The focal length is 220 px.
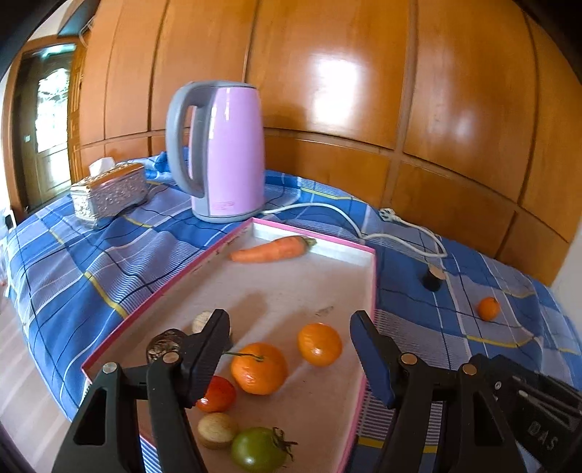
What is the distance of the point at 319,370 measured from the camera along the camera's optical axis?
0.553 ft

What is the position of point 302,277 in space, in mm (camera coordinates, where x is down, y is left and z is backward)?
(29, -17, -273)

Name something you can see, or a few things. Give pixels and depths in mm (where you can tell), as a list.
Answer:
- green tomato (259, 448)
- pink-rimmed tray (370, 277): 268 mm
- pink kettle (226, 153): 317 mm
- red tomato (217, 395): 120 mm
- carrot (271, 249): 282 mm

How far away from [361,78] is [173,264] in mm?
516

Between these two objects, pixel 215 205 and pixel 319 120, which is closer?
pixel 215 205

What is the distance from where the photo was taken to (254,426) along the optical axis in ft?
0.40

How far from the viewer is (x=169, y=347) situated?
142mm

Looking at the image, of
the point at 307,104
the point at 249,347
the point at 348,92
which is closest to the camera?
the point at 249,347

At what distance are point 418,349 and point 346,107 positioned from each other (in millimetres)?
479

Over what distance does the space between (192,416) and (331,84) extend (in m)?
0.59

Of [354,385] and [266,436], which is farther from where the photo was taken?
[354,385]

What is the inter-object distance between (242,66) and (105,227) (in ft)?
1.65

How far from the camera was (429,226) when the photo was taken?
0.48 meters

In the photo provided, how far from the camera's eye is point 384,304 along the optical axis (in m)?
0.25

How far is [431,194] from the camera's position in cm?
44.1

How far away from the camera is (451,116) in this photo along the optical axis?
1.085 feet

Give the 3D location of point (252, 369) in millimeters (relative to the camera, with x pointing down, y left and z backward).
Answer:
(77, 24, -134)

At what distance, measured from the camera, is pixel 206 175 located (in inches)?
12.82
